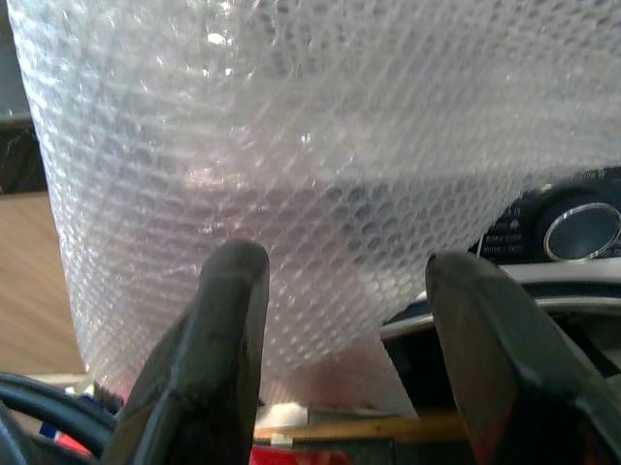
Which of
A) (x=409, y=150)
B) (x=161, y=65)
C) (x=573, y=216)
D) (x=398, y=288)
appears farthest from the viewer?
(x=573, y=216)

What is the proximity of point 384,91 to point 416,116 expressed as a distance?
0.020 meters

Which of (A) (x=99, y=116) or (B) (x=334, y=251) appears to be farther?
(B) (x=334, y=251)

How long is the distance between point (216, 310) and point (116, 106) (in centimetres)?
7.2

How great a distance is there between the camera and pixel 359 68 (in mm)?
110

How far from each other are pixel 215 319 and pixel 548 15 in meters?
0.158

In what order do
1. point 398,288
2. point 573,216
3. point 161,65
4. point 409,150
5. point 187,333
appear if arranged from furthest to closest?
1. point 573,216
2. point 398,288
3. point 409,150
4. point 161,65
5. point 187,333

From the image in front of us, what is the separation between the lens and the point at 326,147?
12.2cm

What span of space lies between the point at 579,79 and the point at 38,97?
207mm

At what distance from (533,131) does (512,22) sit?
63 mm

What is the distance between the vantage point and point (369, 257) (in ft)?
0.532

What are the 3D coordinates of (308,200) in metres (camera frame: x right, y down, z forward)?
(-0.002, -0.010, 0.129)

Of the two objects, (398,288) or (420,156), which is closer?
(420,156)

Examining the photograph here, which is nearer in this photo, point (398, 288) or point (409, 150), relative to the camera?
point (409, 150)

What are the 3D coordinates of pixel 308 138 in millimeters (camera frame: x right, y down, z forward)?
(-2, -28, 118)

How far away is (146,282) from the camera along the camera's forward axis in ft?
0.496

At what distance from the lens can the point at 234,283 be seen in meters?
0.073

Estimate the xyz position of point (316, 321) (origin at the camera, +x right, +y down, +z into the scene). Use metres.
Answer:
(0.001, 0.040, 0.174)

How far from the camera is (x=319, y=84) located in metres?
0.109

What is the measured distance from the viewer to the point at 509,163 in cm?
18.4

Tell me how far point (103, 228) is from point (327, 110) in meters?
0.088

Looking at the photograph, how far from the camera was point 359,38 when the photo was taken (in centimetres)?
10.6

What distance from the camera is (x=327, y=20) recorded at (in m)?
0.100
